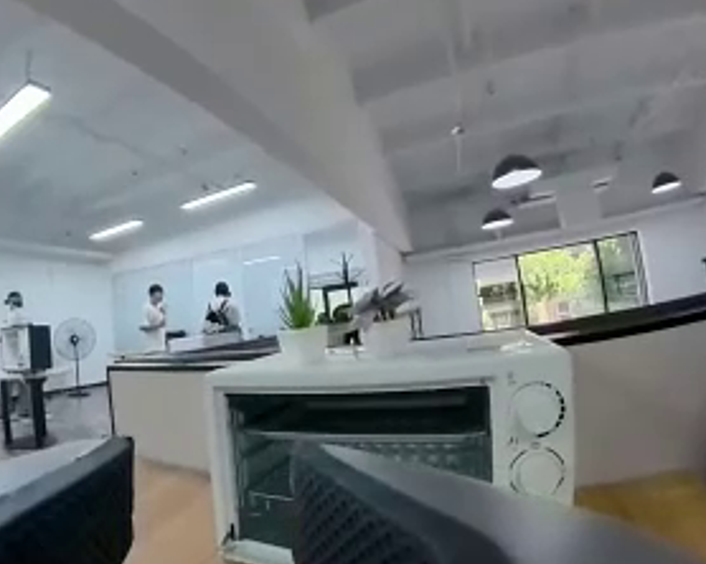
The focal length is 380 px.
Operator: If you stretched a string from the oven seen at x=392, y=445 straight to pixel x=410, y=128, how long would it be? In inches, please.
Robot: 208.6 inches
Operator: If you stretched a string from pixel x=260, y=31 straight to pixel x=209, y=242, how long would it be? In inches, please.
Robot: 150.1 inches
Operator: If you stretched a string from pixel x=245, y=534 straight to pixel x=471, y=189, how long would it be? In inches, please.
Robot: 242.3 inches
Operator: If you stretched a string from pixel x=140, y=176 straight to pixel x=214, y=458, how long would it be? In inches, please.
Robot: 222.7 inches
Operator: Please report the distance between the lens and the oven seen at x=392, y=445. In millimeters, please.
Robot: 456 millimeters
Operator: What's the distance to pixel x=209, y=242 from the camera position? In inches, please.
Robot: 209.8 inches
